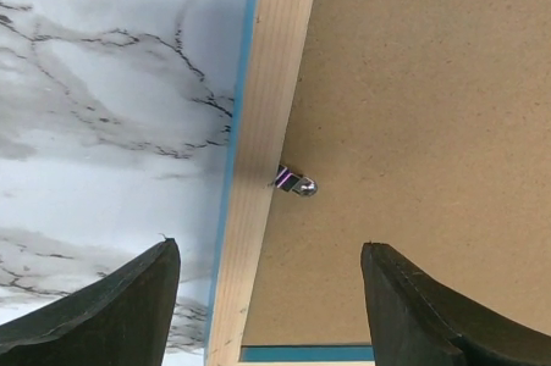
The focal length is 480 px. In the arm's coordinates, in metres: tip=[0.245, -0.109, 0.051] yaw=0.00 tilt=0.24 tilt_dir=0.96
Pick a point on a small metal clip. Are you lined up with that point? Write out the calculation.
Small metal clip: at (290, 182)
Going straight down, the gripper lands at: (265, 192)
Gap right in the image ~ 0.009 m
Gap up in the image ~ 0.002 m
Image right, in the arm's axes = (cos(yaw), sin(yaw)) = (cos(0.00), sin(0.00)) = (1.000, 0.000)
Image up, in the arm's axes = (-sin(yaw), cos(yaw)) = (0.000, 1.000)
Move = gap right * image right + gap up * image up = 0.009 * (1.000, 0.000) + 0.002 * (0.000, 1.000) = (0.009, 0.002) m
Goal = tip + move = (0.245, -0.109) + (0.009, 0.002) = (0.254, -0.107) m
Length of the move = sqrt(0.009**2 + 0.002**2) = 0.009 m
Lined up (within 0.02 m)? 0.009 < 0.02, so yes
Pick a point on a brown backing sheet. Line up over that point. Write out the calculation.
Brown backing sheet: at (485, 127)
Going straight down, the gripper lands at: (265, 192)
Gap right in the image ~ 0.081 m
Gap up in the image ~ 0.018 m
Image right, in the arm's axes = (cos(yaw), sin(yaw)) = (cos(0.00), sin(0.00)) = (1.000, 0.000)
Image up, in the arm's axes = (-sin(yaw), cos(yaw)) = (0.000, 1.000)
Move = gap right * image right + gap up * image up = 0.081 * (1.000, 0.000) + 0.018 * (0.000, 1.000) = (0.081, 0.018) m
Goal = tip + move = (0.245, -0.109) + (0.081, 0.018) = (0.326, -0.091) m
Length of the move = sqrt(0.081**2 + 0.018**2) = 0.083 m
Lined up already (within 0.02 m)? 0.083 >= 0.02, so no
